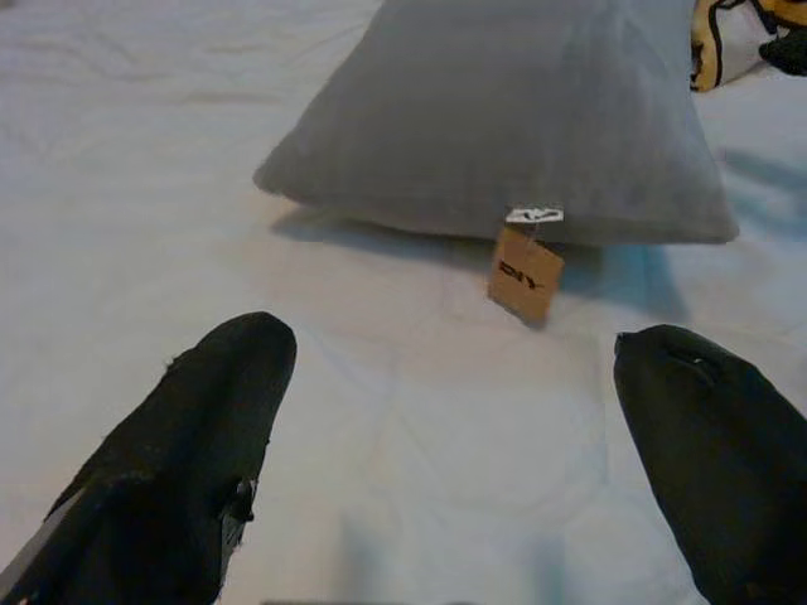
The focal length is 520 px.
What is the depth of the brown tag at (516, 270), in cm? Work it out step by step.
Physical span ≈ 3.8 cm
Endpoints: (493, 264), (557, 283)
Span in pixels = √((557 - 493)² + (283 - 264)²) = 67 px
Depth = focal length × physical span / span in pixels = 520 × 3.8 / 67 = 29.5 cm
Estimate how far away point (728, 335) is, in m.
0.291
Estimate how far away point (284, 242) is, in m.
0.358
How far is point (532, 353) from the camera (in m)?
0.286
